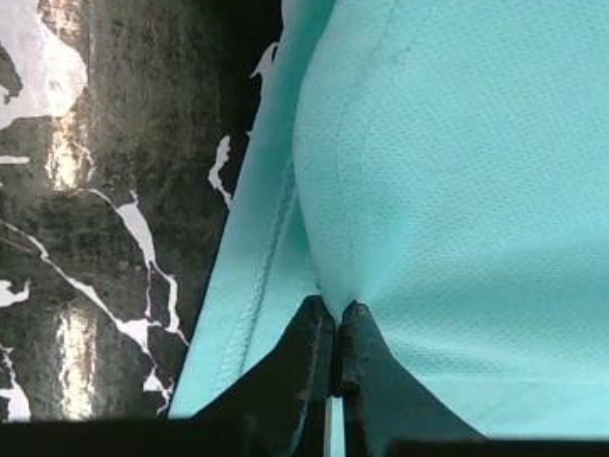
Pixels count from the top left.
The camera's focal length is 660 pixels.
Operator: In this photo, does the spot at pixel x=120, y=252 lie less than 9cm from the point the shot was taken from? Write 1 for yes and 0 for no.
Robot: 0
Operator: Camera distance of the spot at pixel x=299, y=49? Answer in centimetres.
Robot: 12.9cm
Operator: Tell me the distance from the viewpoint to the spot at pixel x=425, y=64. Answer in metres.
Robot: 0.131m
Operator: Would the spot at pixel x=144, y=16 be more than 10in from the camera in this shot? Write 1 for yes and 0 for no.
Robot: 0
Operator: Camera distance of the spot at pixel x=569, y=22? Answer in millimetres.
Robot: 130mm
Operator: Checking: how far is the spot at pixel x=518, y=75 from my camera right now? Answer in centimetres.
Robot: 13.5cm
